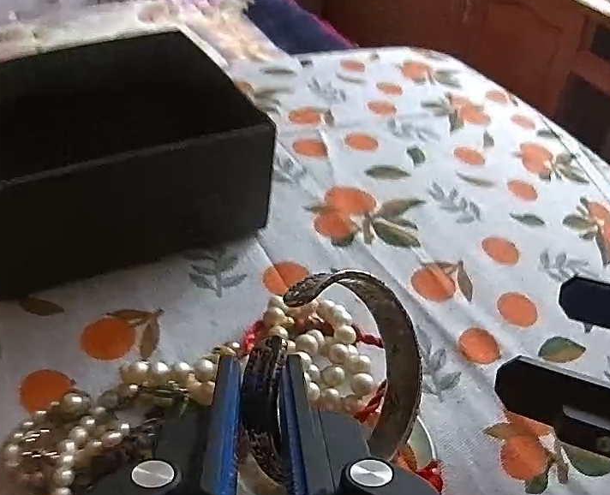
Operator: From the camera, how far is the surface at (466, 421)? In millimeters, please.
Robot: About 183 millimeters
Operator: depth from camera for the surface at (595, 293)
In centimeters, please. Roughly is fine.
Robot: About 18 centimeters
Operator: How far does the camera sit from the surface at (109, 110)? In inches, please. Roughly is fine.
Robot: About 11 inches
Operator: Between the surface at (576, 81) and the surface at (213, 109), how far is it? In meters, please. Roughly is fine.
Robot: About 1.29 meters
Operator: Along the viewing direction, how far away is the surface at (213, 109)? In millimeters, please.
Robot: About 258 millimeters
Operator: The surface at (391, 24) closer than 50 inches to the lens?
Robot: No
